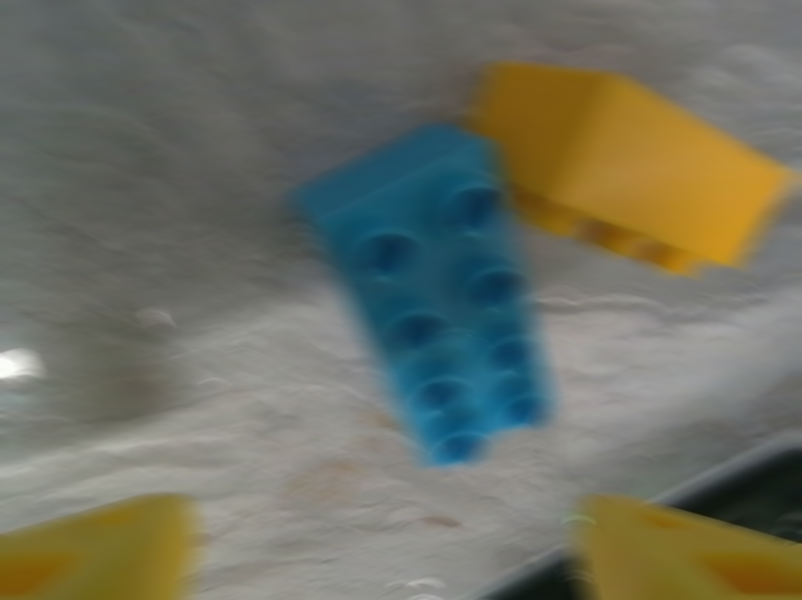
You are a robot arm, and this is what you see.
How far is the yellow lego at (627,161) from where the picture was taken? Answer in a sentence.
The yellow lego at (627,161) lies at roughly 7.9 cm from the camera.
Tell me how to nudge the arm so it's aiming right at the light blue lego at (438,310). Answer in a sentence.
Pointing the fingers straight at the light blue lego at (438,310) calls for a shift of 1.0 cm to the right and 3.3 cm up.
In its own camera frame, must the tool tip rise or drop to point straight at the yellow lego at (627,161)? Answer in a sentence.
In my own camera frame, to point at the yellow lego at (627,161) I have to go up.
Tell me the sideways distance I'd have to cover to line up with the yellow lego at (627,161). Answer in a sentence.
Seen from the wrist camera, the yellow lego at (627,161) is offset from the fingertips by 3.6 cm to the right.
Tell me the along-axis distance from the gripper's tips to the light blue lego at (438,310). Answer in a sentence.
Counting only the direction the gripper points, the light blue lego at (438,310) is ahead of the jaw tips by 1.9 cm.
